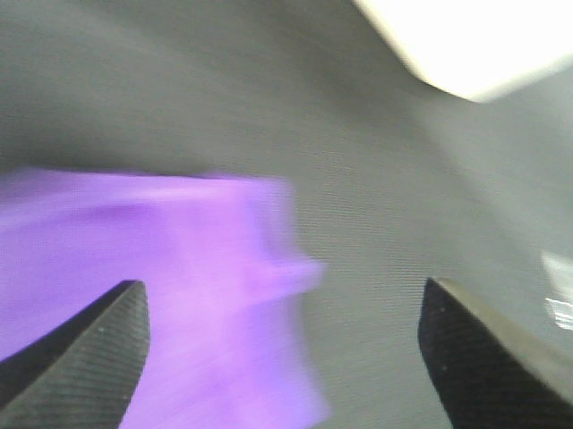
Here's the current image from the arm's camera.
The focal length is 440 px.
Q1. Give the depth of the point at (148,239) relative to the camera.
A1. 25.6 cm.

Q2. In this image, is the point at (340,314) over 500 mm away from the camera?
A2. No.

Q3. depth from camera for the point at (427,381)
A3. 28.9 cm.

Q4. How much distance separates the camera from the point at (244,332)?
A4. 26.2 cm.

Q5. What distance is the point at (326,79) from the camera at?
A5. 30.7 cm.

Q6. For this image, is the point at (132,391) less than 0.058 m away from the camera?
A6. No.

